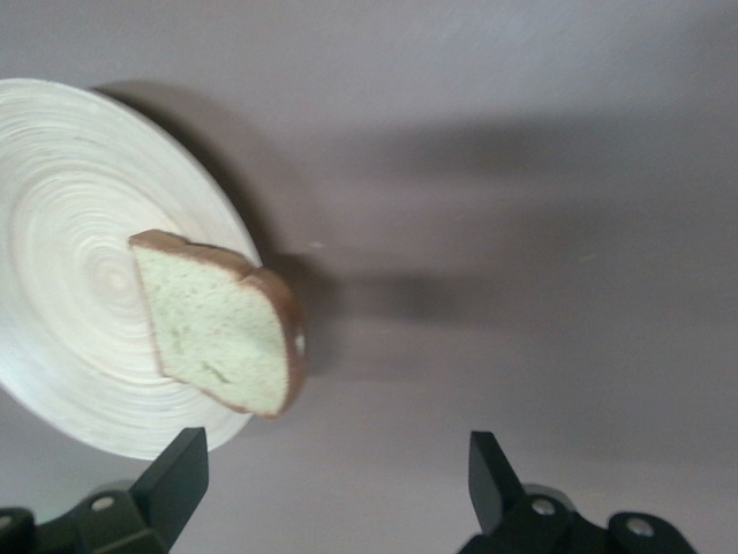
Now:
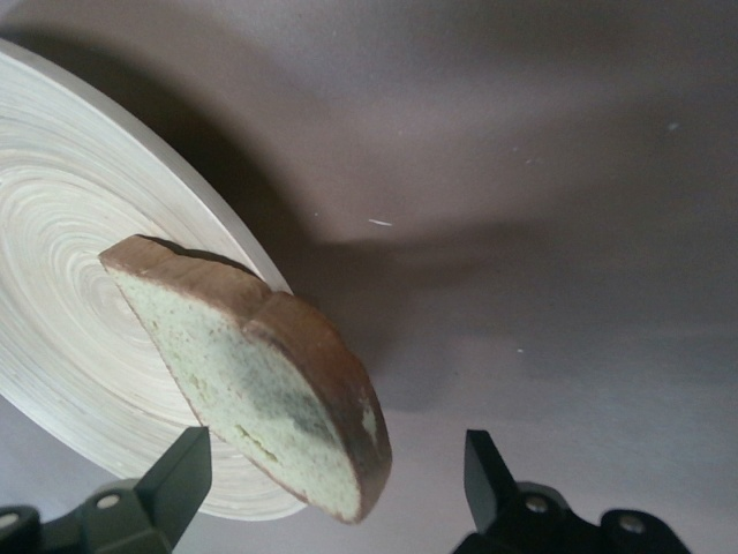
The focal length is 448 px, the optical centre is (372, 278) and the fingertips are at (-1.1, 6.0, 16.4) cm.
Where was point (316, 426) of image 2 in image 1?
[270, 342]
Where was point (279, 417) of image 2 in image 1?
[245, 341]
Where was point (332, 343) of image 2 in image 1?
[289, 295]
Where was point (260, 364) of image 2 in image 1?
[244, 303]
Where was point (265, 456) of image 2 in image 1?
[219, 381]
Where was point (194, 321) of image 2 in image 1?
[202, 280]
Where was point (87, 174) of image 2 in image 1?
[136, 185]
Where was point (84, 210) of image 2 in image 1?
[118, 208]
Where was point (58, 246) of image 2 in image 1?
[80, 229]
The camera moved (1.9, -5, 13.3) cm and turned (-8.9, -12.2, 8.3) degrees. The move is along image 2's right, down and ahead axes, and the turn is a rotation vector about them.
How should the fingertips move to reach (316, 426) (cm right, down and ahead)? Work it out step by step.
In image 1: (270, 342)
Lens distortion: small
Without the rotation = (270, 342) rotated by (8.9, 12.2, -8.3) degrees = (372, 278)
Disparity in y = 278 − 426 = -148 px
Pixels from centre = 278 − 278 = 0 px
Depth = (focal length × move down − pixels from centre × move ahead) / disparity = (448 × (-5) − 0 × 13.3) / (-148) = (-2240 − 0) / (-148) = -2240 / (-148) = 15.1 cm
Right of the camera = (x − centre x) × depth / focal length = (316 − 372) × 15.1 / 448 = -1.9 cm
Down from the camera = (y − centre y) × depth / focal length = (426 − 278) × 15.1 / 448 = 5.0 cm
Offset = (right, down, depth) − fingertips = (-1.9, 5.0, 15.1) − (-1.1, 6.0, 16.4) = (-0.8, -1.0, -1.3) cm
Would closing now pinch that exact spot? maybe
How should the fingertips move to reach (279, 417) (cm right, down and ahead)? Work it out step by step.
In image 1: (245, 341)
Lens distortion: small
Without the rotation = (245, 341) rotated by (8.9, 12.2, -8.3) degrees = (349, 280)
Disparity in y = 280 − 417 = -137 px
Pixels from centre = 280 − 278 = 2 px
Depth = (focal length × move down − pixels from centre × move ahead) / disparity = (448 × (-5) − 2 × 13.3) / (-137) = (-2240 − 26.6) / (-137) = -2266.6 / (-137) = 16.5 cm
Right of the camera = (x − centre x) × depth / focal length = (279 − 372) × 16.5 / 448 = -3.4 cm
Down from the camera = (y − centre y) × depth / focal length = (417 − 278) × 16.5 / 448 = 5.1 cm
Offset = (right, down, depth) − fingertips = (-3.4, 5.1, 16.5) − (-1.1, 6.0, 16.4) = (-2.3, -0.9, 0.1) cm
Would closing now pinch that exact spot? maybe
